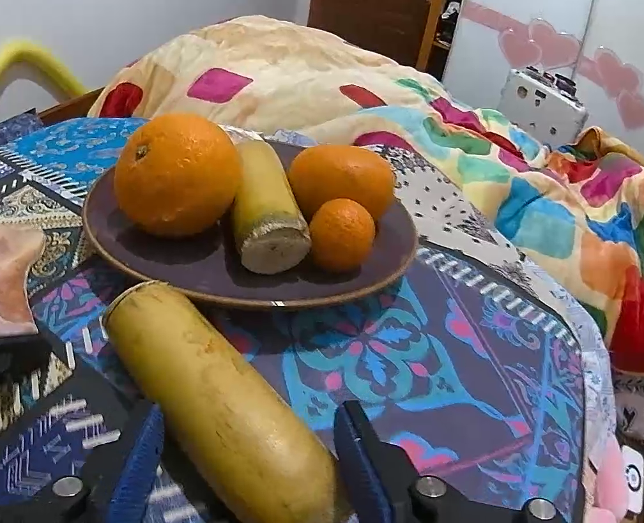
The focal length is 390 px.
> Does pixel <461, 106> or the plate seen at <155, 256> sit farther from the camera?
pixel <461, 106>
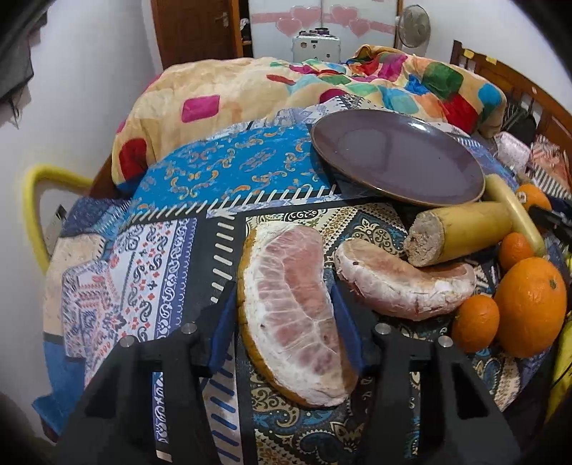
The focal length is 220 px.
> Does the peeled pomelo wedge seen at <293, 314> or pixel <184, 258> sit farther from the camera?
pixel <184, 258>
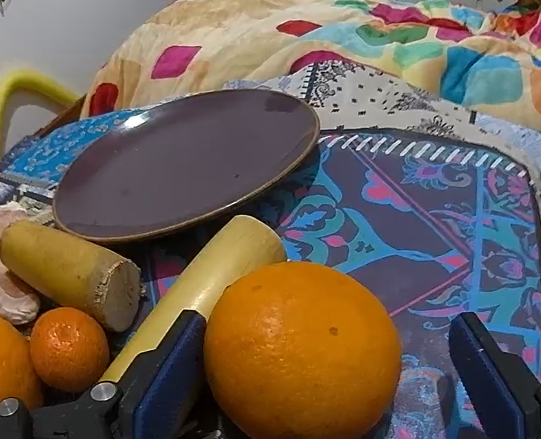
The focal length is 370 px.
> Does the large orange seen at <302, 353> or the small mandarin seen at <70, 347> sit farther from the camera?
small mandarin
